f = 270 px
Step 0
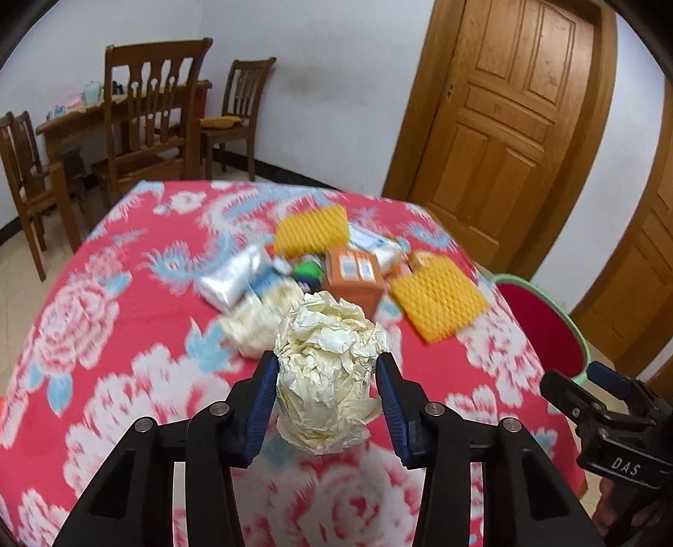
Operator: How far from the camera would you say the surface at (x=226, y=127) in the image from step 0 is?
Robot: Approximately 137.3 centimeters.
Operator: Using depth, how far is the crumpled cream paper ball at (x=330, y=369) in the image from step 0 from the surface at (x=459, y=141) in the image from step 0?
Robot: About 162.7 centimeters, straight-line.
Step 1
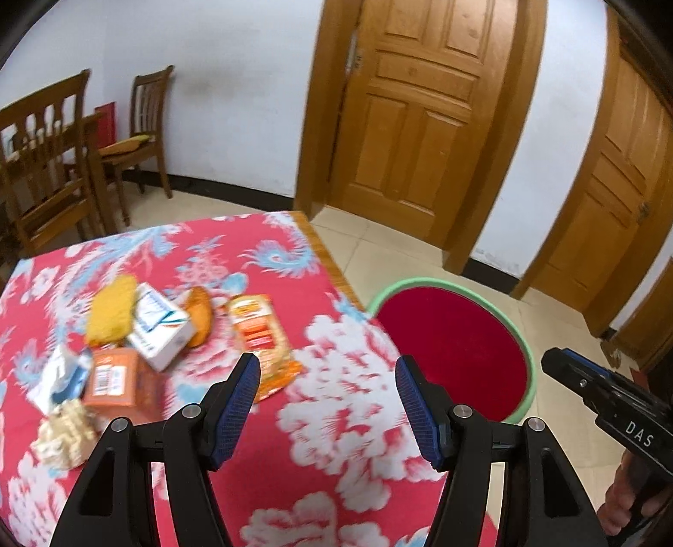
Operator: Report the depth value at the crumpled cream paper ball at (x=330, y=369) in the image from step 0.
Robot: I'd estimate 9.8 centimeters.
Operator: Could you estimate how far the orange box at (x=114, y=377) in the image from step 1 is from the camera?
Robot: The depth is 12.0 centimeters.
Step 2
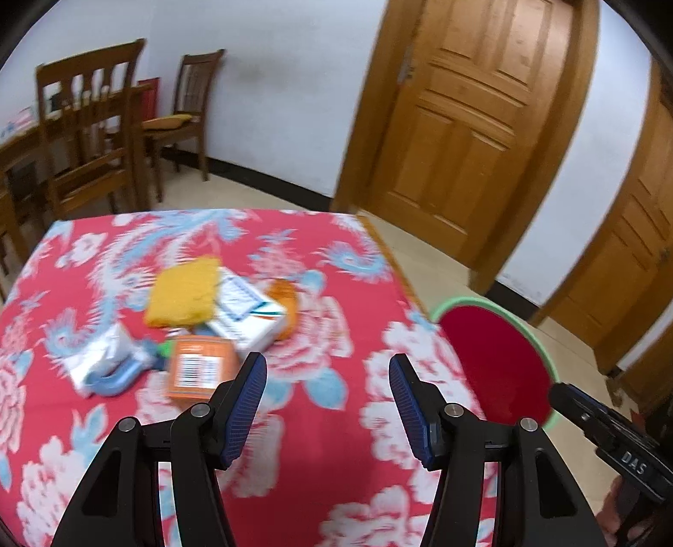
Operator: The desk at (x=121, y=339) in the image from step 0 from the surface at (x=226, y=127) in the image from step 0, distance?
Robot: It comes to 163.3 centimeters.
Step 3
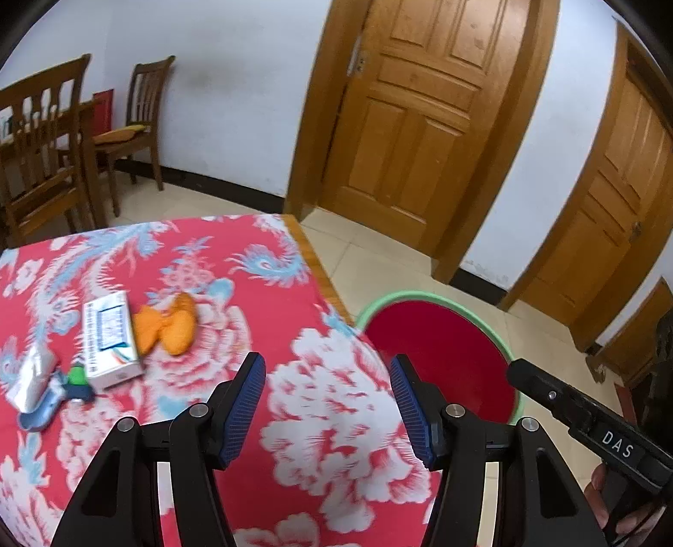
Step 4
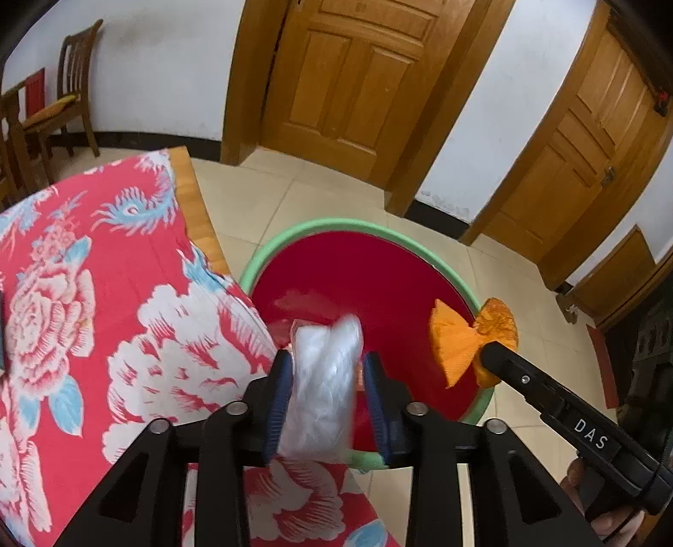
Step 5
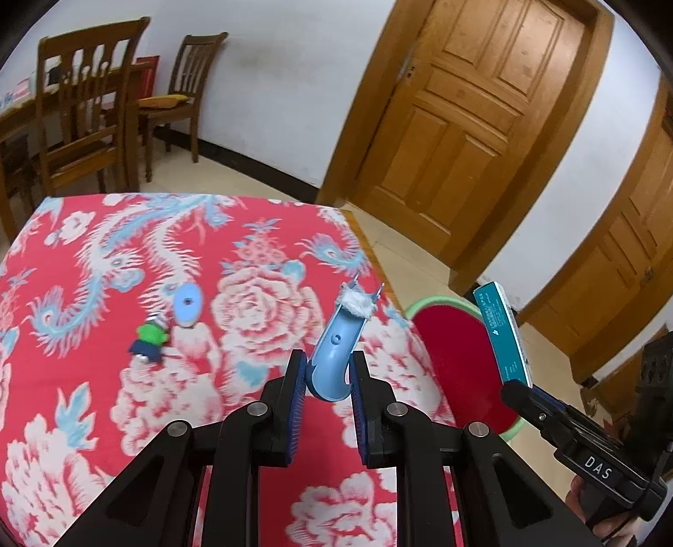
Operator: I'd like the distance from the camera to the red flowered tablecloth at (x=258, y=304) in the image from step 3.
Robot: Estimated at 26.1 centimeters.
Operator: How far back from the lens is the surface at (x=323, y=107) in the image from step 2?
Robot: 117.3 centimeters from the camera.
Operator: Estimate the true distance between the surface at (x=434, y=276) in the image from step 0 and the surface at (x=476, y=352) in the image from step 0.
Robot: I'd say 9.1 centimeters.
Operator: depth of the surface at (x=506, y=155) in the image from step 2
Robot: 108.2 centimeters, roughly.
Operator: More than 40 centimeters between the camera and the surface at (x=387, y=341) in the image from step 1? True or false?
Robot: False
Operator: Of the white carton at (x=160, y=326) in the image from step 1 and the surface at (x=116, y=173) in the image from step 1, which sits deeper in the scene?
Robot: The surface at (x=116, y=173) in the image from step 1 is the farther one.
